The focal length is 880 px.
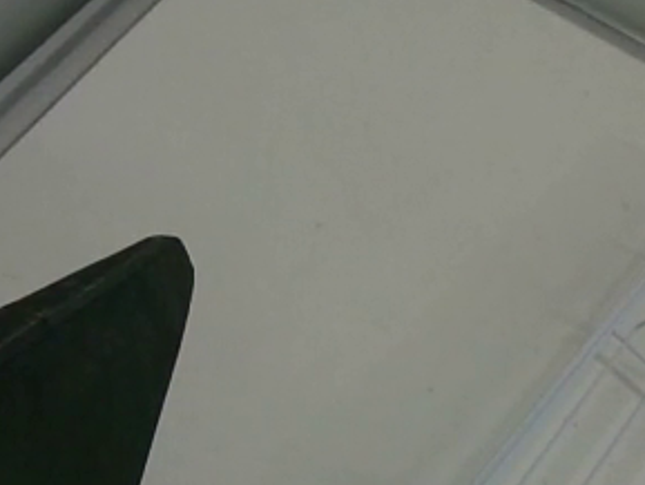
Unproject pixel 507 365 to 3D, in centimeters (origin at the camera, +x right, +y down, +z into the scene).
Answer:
(11.4, 7.5, 53.3)

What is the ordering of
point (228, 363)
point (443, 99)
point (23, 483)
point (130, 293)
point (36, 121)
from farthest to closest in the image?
point (443, 99) → point (36, 121) → point (228, 363) → point (130, 293) → point (23, 483)

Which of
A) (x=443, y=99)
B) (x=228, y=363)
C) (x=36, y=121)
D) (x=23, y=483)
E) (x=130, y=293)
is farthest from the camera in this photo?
(x=443, y=99)

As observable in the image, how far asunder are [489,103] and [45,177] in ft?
1.010

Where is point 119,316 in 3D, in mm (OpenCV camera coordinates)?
(-28, 10, 131)

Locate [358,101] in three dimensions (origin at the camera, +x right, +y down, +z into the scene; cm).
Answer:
(2.6, -9.9, 61.6)

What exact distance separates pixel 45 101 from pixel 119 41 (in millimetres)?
68

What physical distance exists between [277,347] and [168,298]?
14.35 inches

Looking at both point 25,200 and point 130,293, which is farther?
point 25,200

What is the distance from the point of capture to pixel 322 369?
20.04 inches

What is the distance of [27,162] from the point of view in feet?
1.777

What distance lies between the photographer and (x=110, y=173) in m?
0.547

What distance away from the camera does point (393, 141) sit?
604mm

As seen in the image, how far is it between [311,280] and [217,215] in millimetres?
69

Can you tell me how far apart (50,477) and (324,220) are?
0.450m

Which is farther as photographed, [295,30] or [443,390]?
[295,30]

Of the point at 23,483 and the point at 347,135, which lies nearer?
the point at 23,483

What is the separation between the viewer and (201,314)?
0.513 meters

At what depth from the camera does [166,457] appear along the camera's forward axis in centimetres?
47.0

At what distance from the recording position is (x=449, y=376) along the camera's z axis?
52.1cm

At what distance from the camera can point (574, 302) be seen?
56.5 cm

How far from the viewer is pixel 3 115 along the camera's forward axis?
565 mm

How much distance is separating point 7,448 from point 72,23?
0.555 meters
